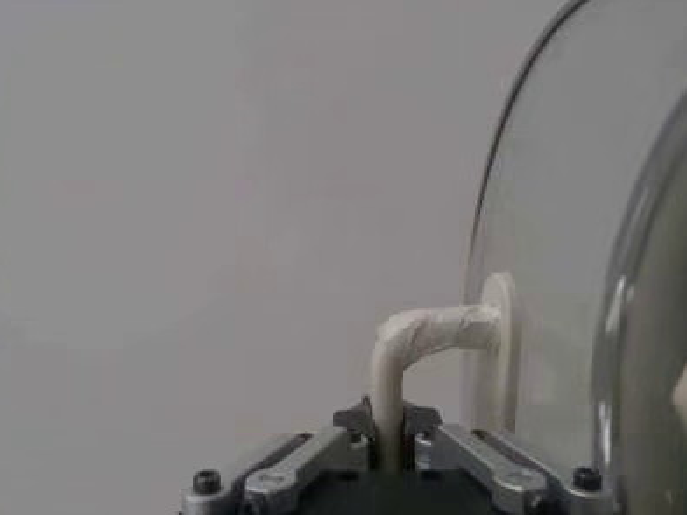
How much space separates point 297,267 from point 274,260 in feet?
0.07

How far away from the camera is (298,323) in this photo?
0.52 meters

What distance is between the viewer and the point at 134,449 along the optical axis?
1.639 ft

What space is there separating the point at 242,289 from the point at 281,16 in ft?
0.91

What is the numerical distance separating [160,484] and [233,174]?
286mm

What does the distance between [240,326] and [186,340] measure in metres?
0.05

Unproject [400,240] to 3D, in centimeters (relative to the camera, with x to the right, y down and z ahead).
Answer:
(5.4, -1.5, 54.9)

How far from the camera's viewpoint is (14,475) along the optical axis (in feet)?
1.63

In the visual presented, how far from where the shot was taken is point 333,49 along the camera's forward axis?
590mm

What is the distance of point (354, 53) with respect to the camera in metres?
0.59

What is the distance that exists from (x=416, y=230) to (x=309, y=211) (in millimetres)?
103

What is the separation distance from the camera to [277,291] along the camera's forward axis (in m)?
0.53

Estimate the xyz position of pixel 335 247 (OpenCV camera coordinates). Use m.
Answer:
(-0.007, -0.009, 0.543)

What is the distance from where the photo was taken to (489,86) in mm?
590

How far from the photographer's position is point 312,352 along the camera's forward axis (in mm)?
518

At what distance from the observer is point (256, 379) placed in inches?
20.07

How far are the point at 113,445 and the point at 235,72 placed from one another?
362 mm

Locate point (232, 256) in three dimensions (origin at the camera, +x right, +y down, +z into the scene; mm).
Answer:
(-101, 0, 529)
